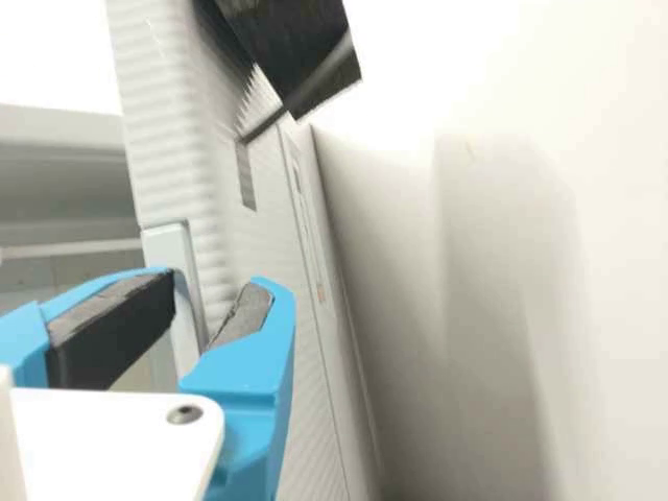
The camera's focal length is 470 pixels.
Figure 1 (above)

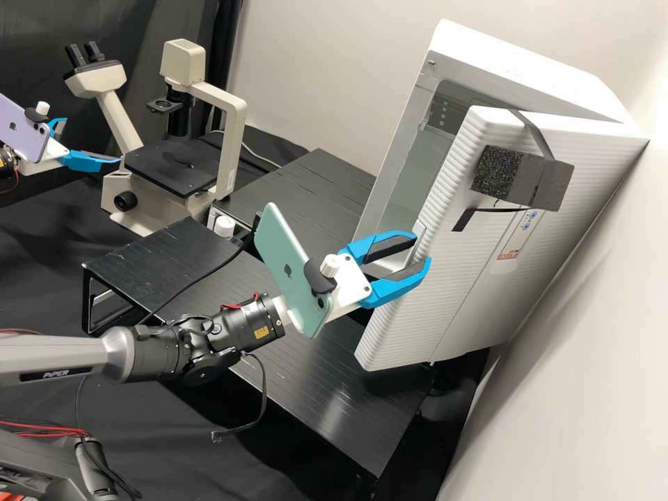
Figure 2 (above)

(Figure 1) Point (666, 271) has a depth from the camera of 28.3 centimetres.
